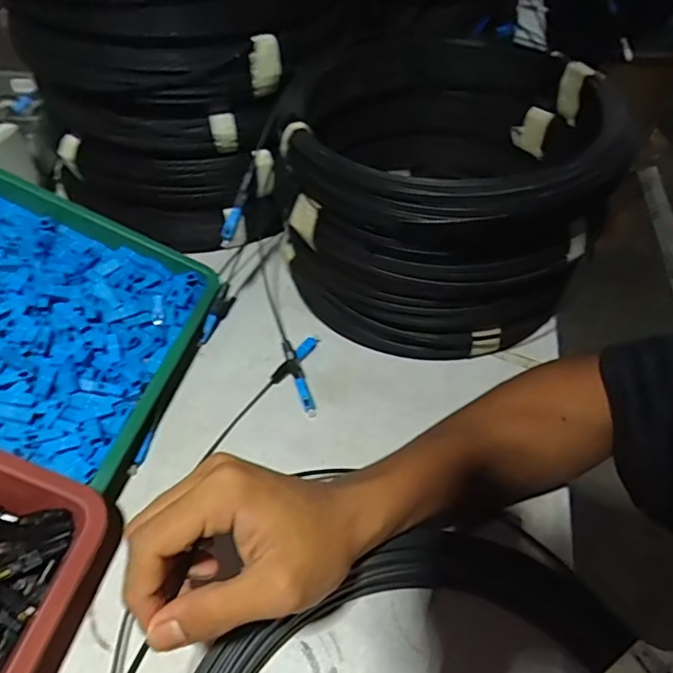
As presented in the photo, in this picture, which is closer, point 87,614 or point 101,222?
point 87,614

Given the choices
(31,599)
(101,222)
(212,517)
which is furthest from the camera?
(101,222)

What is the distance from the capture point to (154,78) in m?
0.427

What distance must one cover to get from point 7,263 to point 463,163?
0.442m

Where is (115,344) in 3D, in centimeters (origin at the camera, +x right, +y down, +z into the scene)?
(-17.5, 0.6, 43.2)

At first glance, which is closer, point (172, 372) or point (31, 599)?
point (31, 599)

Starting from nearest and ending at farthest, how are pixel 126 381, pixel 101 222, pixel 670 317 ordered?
pixel 126 381 → pixel 101 222 → pixel 670 317

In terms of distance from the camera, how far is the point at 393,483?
0.298 metres

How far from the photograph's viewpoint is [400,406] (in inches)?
17.17

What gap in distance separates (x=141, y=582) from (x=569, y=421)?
0.257m

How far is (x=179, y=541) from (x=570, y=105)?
45.8 cm

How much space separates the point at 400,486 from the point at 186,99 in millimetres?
343

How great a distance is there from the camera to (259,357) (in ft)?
1.551

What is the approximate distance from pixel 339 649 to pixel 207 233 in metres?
0.390

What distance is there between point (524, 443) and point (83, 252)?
0.383 metres

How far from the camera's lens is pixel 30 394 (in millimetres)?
388

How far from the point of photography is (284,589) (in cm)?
23.6

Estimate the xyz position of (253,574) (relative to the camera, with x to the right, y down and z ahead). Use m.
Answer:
(-0.036, 0.104, 0.240)

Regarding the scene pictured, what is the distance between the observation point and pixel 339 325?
18.55 inches

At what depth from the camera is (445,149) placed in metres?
0.576

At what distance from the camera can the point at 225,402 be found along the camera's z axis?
17.34 inches

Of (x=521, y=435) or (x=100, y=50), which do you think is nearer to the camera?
(x=521, y=435)

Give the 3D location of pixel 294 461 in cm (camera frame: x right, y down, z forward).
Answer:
(-3.1, 9.2, 40.2)
